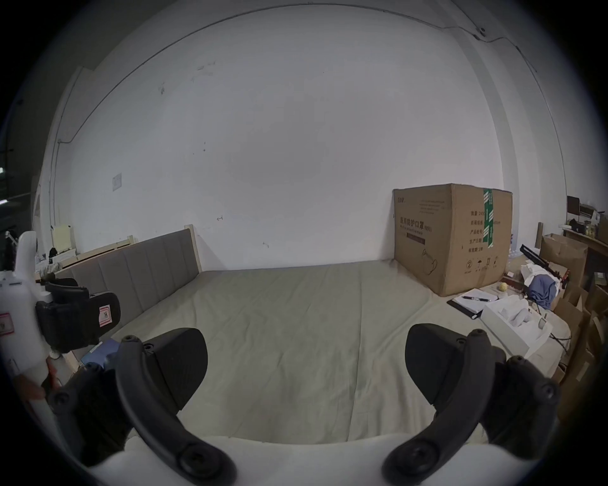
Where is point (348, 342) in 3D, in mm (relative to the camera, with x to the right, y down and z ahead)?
(138, 309, 497)

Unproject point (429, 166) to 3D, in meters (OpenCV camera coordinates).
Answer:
(0.934, -0.574, 1.053)

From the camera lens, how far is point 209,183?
1176 mm

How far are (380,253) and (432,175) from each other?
727 millimetres

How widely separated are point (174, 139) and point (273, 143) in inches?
35.79

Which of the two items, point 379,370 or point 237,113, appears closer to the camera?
point 379,370

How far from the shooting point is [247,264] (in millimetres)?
1296

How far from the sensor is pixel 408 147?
3.427ft

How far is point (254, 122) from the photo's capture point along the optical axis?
1.07 metres

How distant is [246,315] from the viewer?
0.69m

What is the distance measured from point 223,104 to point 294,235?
3.871 ft

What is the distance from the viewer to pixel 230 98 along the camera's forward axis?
3.345 feet

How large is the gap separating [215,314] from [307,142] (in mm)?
1143

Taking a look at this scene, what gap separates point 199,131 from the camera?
108.5 centimetres

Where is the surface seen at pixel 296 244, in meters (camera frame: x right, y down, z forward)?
(-0.052, 0.010, 1.246)

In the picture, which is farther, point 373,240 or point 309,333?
point 373,240

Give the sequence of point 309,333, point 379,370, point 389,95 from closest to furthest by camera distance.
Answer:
point 379,370 < point 309,333 < point 389,95

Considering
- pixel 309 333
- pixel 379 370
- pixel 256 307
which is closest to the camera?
pixel 379 370

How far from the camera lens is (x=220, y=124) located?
3.520 ft

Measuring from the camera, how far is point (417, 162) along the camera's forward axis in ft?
3.48

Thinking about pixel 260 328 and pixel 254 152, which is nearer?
pixel 260 328

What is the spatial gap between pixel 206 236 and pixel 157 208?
1.952 feet

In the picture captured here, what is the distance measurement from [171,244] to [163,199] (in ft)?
1.83
